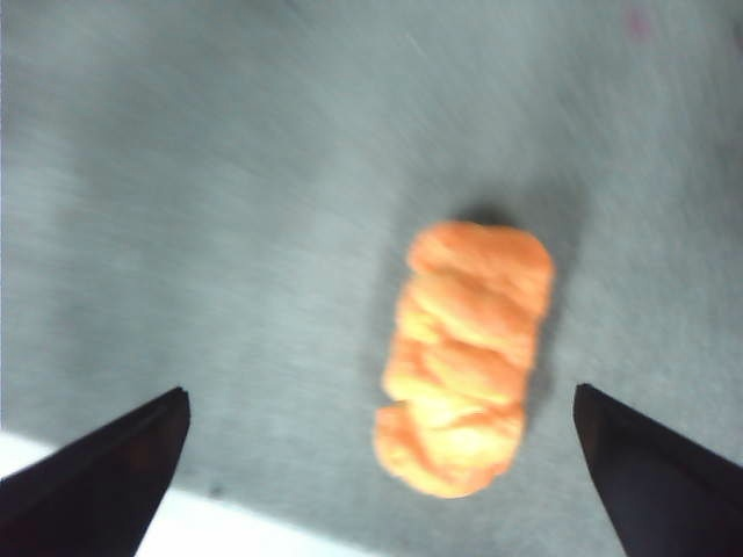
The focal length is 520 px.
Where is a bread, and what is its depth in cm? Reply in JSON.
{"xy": [467, 353], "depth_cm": 20.7}
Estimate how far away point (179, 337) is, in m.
0.291
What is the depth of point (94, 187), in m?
0.311
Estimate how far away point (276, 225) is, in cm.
27.3
